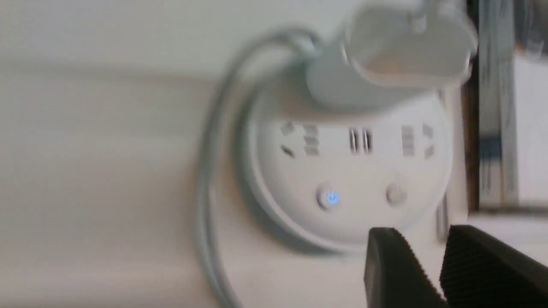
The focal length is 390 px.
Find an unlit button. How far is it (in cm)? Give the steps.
Position in the image: (394, 195)
Endpoints: (387, 187), (402, 202)
Span in the image = √((402 − 387)² + (202 − 187)²) = 21 px
Physical span ≈ 1.4 cm
Depth = focal length × physical span ÷ span in the image = 390 × 1.4 ÷ 21 = 26.0 cm
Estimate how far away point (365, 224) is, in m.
0.240
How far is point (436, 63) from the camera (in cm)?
21.6
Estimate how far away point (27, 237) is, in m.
0.221
